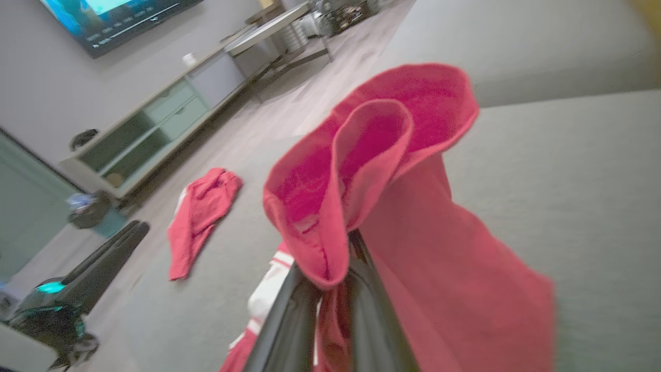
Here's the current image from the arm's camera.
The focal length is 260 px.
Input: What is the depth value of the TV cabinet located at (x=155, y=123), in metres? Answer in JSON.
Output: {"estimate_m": 1.89}
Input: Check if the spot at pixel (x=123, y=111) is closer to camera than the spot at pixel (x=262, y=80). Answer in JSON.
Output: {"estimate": true}
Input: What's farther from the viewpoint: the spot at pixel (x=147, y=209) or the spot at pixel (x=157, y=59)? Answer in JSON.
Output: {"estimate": "spot at pixel (x=157, y=59)"}
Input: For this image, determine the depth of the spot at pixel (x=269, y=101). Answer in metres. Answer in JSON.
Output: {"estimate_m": 2.19}
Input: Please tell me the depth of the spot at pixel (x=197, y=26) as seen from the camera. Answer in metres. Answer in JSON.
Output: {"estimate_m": 2.36}
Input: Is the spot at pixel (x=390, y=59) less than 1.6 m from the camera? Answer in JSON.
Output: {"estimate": true}
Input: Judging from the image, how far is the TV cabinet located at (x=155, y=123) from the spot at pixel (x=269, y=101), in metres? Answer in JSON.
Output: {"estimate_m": 0.90}
